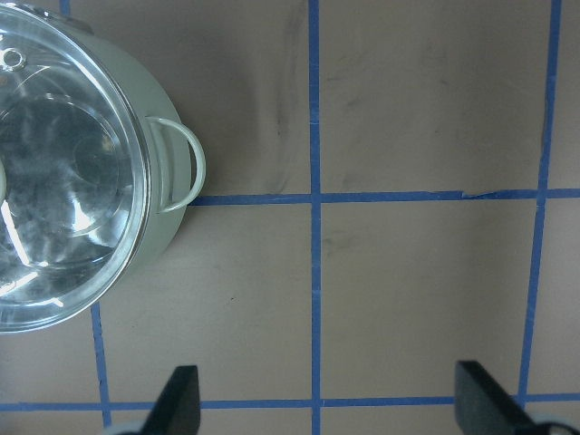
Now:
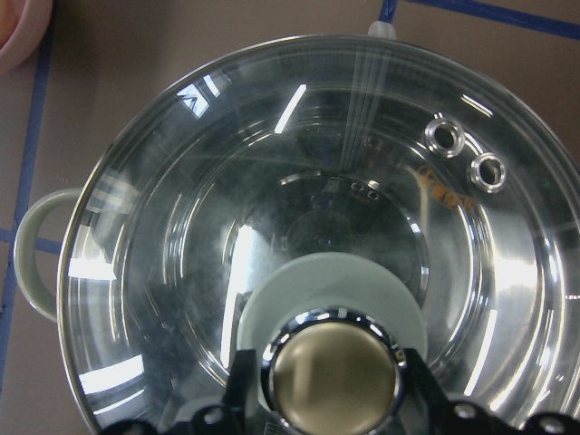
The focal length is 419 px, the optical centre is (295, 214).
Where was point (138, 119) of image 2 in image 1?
out of view
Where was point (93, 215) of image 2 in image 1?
out of view
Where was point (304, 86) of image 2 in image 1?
out of view
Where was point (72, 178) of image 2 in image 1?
out of view
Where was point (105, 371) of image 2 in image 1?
out of view
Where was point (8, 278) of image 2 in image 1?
out of view
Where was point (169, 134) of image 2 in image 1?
out of view
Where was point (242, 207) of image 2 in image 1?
out of view
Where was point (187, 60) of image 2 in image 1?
out of view
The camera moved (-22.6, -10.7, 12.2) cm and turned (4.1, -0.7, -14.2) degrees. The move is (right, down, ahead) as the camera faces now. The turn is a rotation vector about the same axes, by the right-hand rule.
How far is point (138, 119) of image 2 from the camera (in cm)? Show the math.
Same point in image 1: out of view, so can't triangulate
Estimated depth ≈ 17.9 cm
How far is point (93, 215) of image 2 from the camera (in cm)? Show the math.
Same point in image 1: out of view, so can't triangulate
Estimated depth ≈ 18.8 cm
